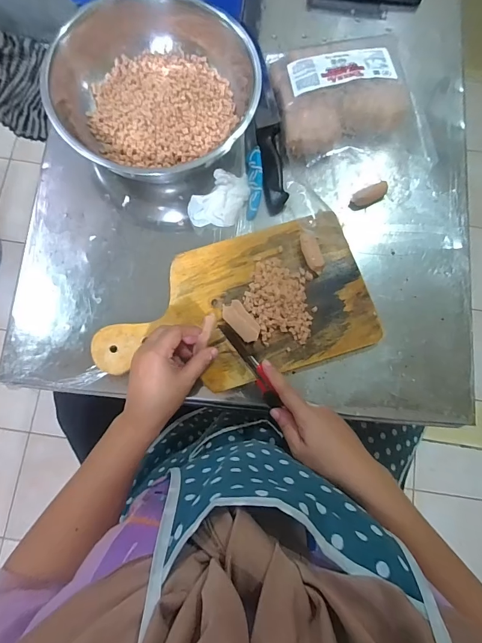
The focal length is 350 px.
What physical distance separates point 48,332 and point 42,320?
17mm

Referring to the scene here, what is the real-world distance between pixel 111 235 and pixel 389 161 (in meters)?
0.400

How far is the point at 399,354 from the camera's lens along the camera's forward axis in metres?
0.453

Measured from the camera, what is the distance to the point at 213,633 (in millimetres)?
171

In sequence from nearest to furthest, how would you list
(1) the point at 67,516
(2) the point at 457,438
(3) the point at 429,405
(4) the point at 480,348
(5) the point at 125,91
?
(1) the point at 67,516, (3) the point at 429,405, (5) the point at 125,91, (2) the point at 457,438, (4) the point at 480,348

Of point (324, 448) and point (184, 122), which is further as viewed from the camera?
point (184, 122)

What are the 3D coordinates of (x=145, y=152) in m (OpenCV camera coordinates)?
(-0.131, -0.230, 0.482)

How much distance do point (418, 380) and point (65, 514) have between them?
16.50 inches

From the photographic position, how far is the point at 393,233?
0.485 m

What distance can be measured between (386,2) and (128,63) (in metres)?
0.407

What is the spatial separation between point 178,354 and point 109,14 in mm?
731

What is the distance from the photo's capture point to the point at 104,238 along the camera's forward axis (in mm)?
477

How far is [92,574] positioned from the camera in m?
0.233

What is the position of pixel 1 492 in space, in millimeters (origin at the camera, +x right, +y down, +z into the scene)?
(-719, 513, 1058)

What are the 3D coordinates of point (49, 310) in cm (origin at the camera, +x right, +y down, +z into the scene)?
(-24.7, -1.4, 45.5)

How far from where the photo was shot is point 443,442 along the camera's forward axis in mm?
1185

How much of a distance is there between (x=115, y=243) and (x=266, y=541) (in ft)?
1.314

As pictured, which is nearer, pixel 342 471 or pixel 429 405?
pixel 342 471

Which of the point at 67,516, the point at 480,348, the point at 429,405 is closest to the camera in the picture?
the point at 67,516

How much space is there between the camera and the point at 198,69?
503 millimetres

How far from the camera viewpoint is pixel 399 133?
1.549 feet

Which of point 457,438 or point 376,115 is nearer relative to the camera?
point 376,115

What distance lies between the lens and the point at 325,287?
45.1 cm
